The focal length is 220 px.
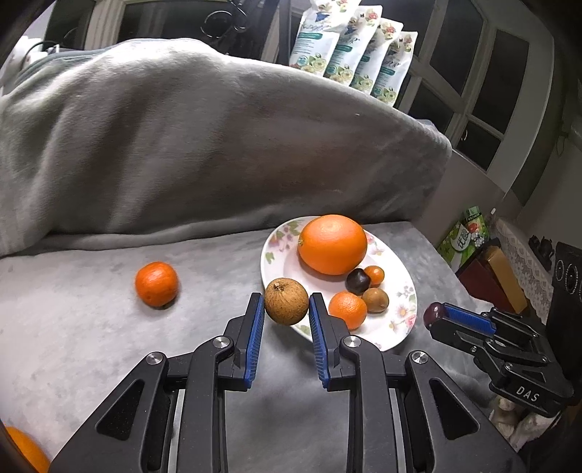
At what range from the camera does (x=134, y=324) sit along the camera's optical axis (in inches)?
5.92

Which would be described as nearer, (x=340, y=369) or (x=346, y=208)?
(x=340, y=369)

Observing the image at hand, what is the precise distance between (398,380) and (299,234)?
20.4 cm

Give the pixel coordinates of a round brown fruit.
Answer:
(286, 301)

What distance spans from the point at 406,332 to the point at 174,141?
0.276 m

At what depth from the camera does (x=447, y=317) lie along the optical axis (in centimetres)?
12.3

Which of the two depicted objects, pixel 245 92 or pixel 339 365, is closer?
pixel 339 365

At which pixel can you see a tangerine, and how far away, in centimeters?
(156, 284), 15.7 centimeters

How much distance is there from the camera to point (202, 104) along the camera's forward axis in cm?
15.1

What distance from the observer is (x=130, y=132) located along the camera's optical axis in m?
0.144

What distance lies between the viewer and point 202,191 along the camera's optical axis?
21.3 centimetres

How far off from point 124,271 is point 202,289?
0.086 metres

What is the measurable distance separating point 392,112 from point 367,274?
211 mm

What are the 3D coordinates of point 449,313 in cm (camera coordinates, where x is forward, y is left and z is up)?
(13.8, -13.0, -5.7)

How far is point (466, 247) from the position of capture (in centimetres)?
55.4

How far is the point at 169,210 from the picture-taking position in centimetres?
21.4

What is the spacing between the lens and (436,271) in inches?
12.23

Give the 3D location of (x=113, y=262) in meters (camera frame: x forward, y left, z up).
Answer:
(0.182, 0.181, -0.022)

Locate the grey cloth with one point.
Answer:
[91, 328]

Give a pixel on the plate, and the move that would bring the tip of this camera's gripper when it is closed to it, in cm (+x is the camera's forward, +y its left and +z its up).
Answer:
[280, 251], offset (10.0, 0.6, 2.5)
